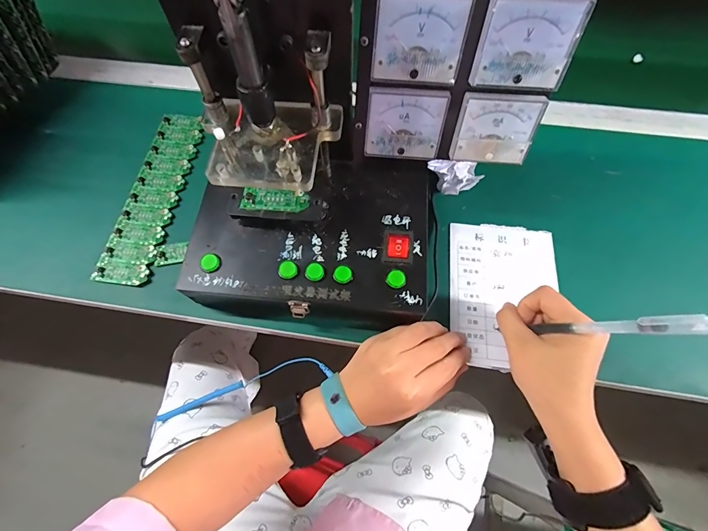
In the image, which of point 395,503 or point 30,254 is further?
point 395,503

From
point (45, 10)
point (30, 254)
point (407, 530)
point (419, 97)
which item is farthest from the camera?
point (45, 10)

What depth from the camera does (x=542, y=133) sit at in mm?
425

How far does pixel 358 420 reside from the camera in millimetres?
318

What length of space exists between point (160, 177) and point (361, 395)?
32.8 cm

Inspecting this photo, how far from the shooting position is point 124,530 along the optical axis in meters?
0.254

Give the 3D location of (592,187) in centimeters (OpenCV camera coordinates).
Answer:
(26.9, -9.0, 39.9)

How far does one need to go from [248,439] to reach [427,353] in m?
0.177

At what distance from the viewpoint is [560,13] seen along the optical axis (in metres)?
0.236

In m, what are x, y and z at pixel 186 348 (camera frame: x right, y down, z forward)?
(-0.290, 0.141, 0.583)

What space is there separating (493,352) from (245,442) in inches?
9.49

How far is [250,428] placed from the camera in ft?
1.035

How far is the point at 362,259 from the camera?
30.7cm

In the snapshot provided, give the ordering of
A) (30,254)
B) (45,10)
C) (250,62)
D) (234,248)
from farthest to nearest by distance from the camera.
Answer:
(45,10) → (30,254) → (234,248) → (250,62)

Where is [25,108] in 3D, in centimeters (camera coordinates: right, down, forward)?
(-40.3, -19.4, 39.5)

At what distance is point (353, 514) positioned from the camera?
434mm

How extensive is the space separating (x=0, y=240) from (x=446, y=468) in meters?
0.620

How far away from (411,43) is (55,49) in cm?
48.0

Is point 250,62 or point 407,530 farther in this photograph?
point 407,530

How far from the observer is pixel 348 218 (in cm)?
32.1

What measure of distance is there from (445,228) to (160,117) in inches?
14.76

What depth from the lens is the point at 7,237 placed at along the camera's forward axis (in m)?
0.366

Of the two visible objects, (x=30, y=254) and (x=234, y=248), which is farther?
(x=30, y=254)
